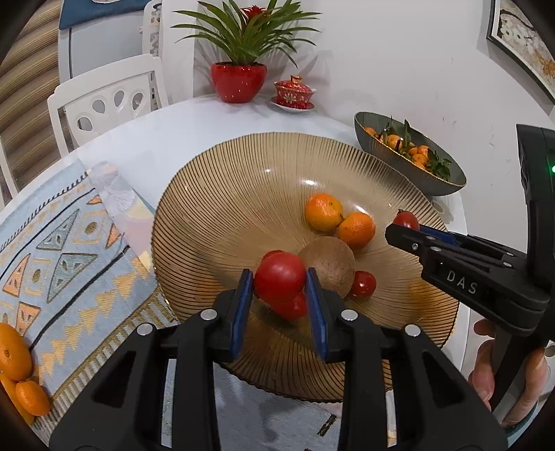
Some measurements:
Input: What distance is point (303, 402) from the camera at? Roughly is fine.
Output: About 112mm
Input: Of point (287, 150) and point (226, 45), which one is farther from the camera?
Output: Point (226, 45)
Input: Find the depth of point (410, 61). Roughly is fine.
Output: About 329mm
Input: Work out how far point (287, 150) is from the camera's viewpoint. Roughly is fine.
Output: About 252mm
